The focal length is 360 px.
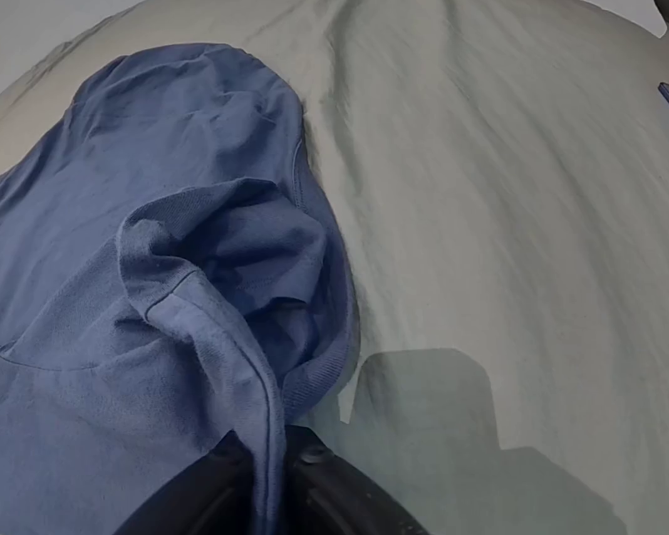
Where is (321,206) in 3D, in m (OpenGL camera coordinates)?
(-0.006, 0.031, -0.180)

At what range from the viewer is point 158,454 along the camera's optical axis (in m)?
0.122

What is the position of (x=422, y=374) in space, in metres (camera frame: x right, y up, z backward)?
(0.035, -0.041, -0.131)

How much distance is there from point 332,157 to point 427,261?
0.087 m

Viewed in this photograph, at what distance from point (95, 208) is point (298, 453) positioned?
225mm

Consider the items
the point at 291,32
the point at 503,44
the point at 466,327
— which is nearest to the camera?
the point at 466,327

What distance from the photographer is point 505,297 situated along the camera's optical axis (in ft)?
0.467

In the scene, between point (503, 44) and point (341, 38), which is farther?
point (341, 38)

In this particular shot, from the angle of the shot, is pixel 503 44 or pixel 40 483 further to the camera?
pixel 503 44

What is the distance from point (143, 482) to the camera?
117mm

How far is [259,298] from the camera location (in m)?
0.144

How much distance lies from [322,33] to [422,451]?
0.362m

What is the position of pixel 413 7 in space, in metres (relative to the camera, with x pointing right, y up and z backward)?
(0.099, 0.284, -0.323)

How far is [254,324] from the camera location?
140 mm

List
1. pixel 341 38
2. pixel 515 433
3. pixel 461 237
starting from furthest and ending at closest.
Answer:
pixel 341 38
pixel 461 237
pixel 515 433

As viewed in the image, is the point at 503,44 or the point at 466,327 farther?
the point at 503,44

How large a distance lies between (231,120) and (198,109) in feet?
0.154

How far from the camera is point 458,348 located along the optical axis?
0.442ft

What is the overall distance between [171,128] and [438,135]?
19.0cm

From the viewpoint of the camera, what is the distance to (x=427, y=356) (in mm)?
135

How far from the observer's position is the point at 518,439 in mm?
112

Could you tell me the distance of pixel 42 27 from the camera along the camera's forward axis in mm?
755

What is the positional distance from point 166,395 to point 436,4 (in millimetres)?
443
